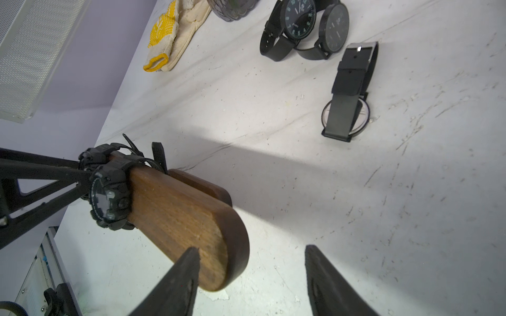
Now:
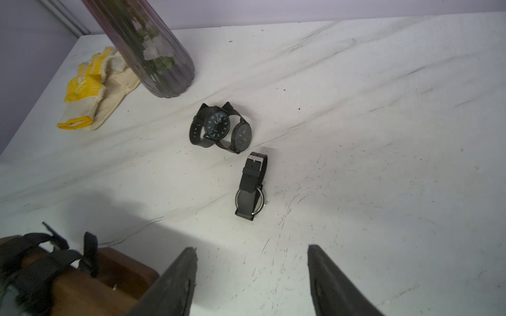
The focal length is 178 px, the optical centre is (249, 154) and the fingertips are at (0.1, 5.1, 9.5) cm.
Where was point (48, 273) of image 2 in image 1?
[123, 163]
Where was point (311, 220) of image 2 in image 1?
[469, 141]
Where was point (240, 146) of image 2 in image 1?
[331, 43]
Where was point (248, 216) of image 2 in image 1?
[343, 137]
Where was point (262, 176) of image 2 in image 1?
[368, 77]
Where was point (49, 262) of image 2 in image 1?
[125, 158]
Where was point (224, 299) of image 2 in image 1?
[304, 238]
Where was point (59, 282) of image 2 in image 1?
[134, 173]
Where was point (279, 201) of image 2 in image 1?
[397, 116]
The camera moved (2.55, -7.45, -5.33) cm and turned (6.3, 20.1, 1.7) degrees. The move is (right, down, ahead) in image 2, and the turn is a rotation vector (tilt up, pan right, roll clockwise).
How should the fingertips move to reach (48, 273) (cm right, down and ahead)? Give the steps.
In image 1: (123, 163)
Lens distortion: small, but non-square pixels can throw off triangulation
Depth ~ 17.0 cm
Right of the camera ~ -19.3 cm
Down from the camera ~ 10.7 cm
Offset = (right, down, depth) - fingertips = (-19.3, 10.7, 17.0) - (0.1, 5.1, 9.5) = (-19.4, 5.6, 7.5) cm
Would closing now pinch that exact spot? no
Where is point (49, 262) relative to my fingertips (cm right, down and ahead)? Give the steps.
In image 1: (125, 158)
Lens distortion: small, but non-square pixels can throw off triangulation
Depth ~ 17.6 cm
Right of the camera ~ -19.8 cm
Down from the camera ~ 10.1 cm
Offset = (right, down, depth) - fingertips = (-19.8, 10.1, 17.6) - (0.1, 5.1, 9.5) = (-19.9, 5.0, 8.1) cm
Would closing now pinch that exact spot? no
